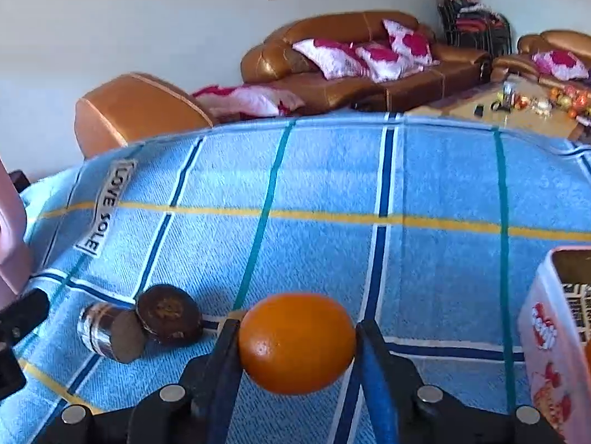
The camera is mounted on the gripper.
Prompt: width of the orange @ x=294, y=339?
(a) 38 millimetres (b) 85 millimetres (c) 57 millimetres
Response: a

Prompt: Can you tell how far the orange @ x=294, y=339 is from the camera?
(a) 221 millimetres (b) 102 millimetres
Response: b

